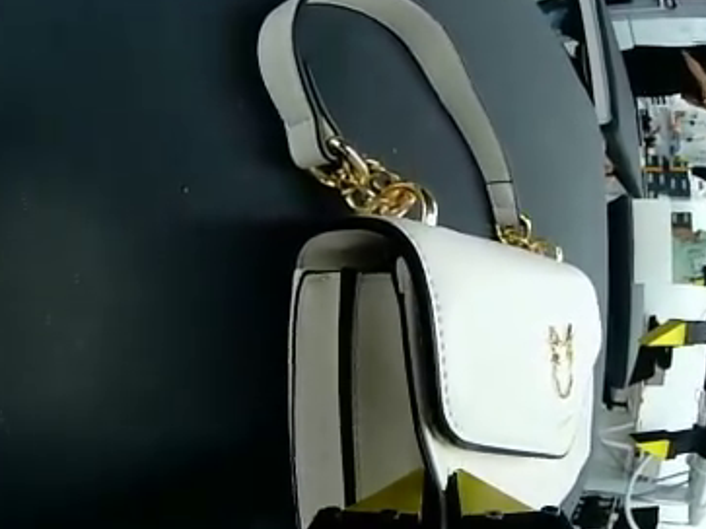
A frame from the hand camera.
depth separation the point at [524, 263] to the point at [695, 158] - 371 centimetres
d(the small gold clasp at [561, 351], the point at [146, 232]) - 15 centimetres
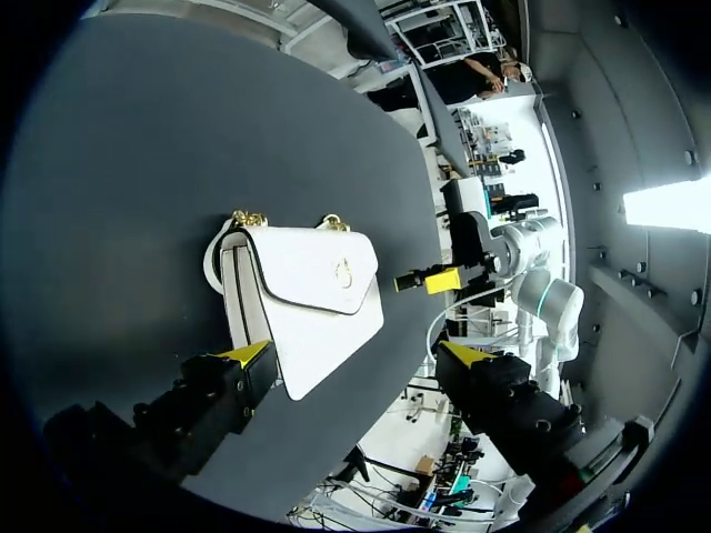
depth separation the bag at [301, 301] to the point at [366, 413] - 20 centimetres
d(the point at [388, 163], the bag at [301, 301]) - 45 centimetres
